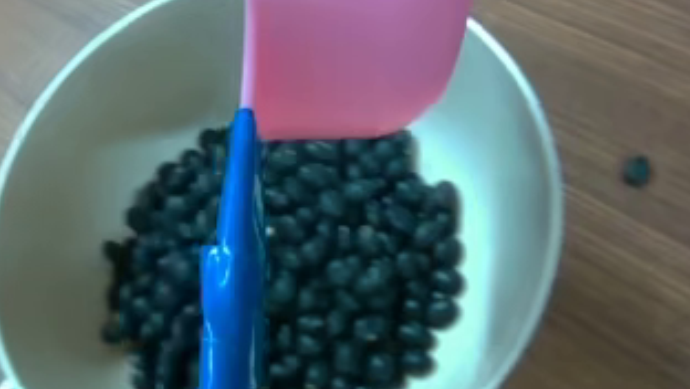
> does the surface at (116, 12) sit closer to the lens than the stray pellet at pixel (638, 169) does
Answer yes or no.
no
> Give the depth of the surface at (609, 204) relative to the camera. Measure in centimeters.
29.4
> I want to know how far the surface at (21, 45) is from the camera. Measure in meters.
0.386
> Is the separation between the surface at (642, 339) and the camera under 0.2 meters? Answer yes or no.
no
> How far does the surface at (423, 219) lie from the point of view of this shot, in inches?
10.0
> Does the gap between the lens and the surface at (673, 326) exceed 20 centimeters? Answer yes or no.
yes
